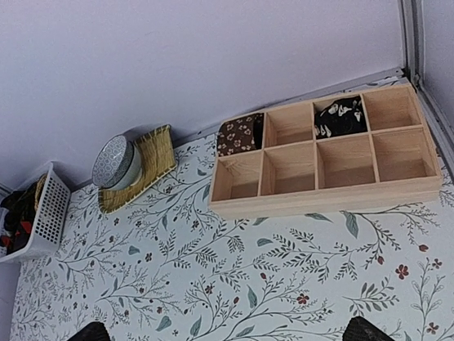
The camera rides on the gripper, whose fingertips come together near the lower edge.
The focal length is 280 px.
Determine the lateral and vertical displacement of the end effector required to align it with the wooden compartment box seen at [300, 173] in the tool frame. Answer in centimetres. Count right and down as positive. [11.3, 5.4]
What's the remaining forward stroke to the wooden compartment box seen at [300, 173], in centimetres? 30.8
